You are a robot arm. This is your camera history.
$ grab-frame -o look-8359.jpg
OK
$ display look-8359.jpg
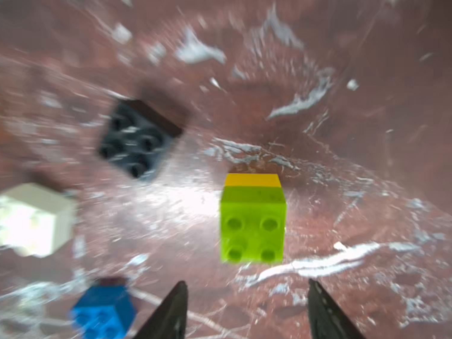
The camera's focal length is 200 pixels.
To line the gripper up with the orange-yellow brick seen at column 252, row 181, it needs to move 0.1 in to the right.
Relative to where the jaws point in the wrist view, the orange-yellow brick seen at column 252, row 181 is 1.3 in up.
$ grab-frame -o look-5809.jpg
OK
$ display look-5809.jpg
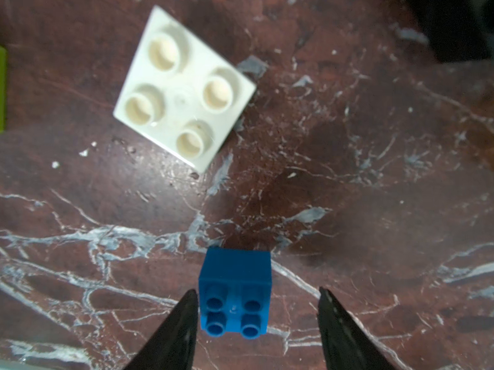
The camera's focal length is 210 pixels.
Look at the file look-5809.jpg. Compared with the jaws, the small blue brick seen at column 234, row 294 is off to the left.
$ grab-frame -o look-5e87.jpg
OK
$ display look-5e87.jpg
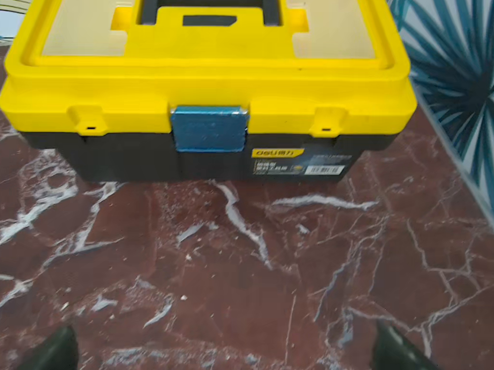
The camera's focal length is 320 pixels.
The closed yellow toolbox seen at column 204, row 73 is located 7.9 in from the end effector's fingertips.
